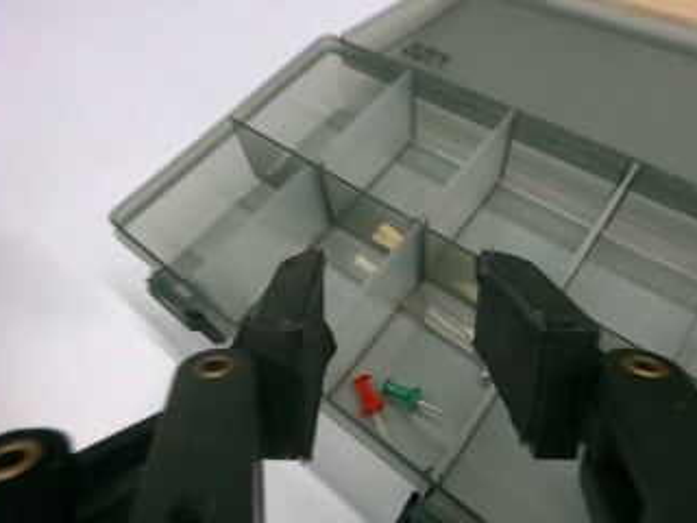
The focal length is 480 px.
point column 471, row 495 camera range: 152 mm
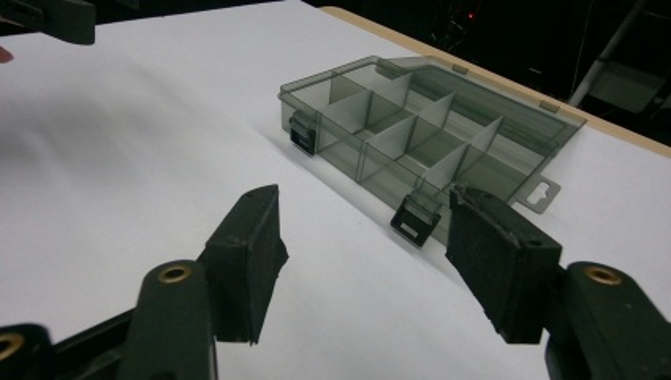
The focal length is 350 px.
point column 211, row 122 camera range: 312 mm
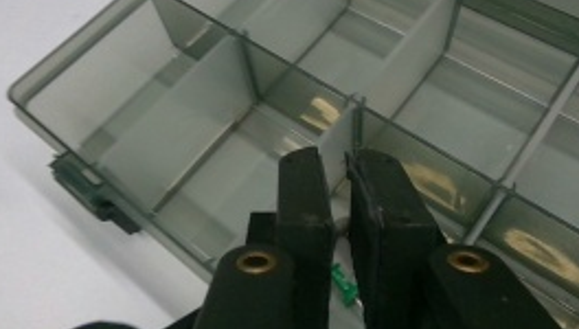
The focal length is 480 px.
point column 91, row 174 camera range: 142 mm
